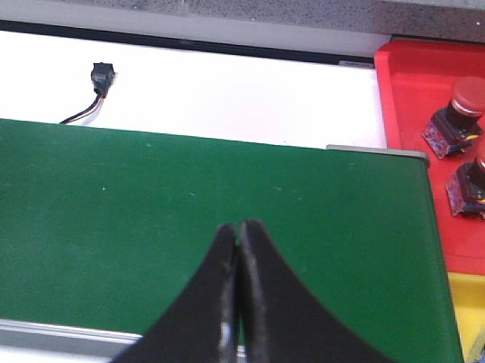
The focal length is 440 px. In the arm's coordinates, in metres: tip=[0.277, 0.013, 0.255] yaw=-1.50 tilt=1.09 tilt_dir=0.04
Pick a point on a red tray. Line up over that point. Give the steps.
Red tray: pixel (416, 72)
Spot straight below the gripper: below the image
Offset right in the image ≈ 0.206 m
Offset up in the image ≈ 0.322 m
Image right, in the arm's axes = (cos(yaw), sin(yaw)) = (cos(-1.50), sin(-1.50)) = (0.071, -0.997)
Image up, in the arm's axes = (-sin(yaw), cos(yaw)) = (0.997, 0.071)
Move = offset right * image right + offset up * image up = 0.206 * (0.071, -0.997) + 0.322 * (0.997, 0.071) = (0.336, -0.183) m
New position = tip + move = (0.277, 0.013) + (0.336, -0.183) = (0.613, -0.170) m
Length of the move = sqrt(0.336^2 + (-0.183)^2) = 0.383 m
Lined up before the move (within 0.02 m)? 0.383 >= 0.02, so no
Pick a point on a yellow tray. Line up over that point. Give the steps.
Yellow tray: pixel (483, 299)
Spot straight below the gripper: below the image
Offset right in the image ≈ 0.192 m
Offset up in the image ≈ 0.077 m
Image right, in the arm's axes = (cos(yaw), sin(yaw)) = (cos(-1.50), sin(-1.50)) = (0.071, -0.997)
Image up, in the arm's axes = (-sin(yaw), cos(yaw)) = (0.997, 0.071)
Move = offset right * image right + offset up * image up = 0.192 * (0.071, -0.997) + 0.077 * (0.997, 0.071) = (0.090, -0.186) m
New position = tip + move = (0.277, 0.013) + (0.090, -0.186) = (0.367, -0.173) m
Length of the move = sqrt(0.090^2 + (-0.186)^2) = 0.207 m
Lined up before the move (within 0.02 m)? 0.207 >= 0.02, so no
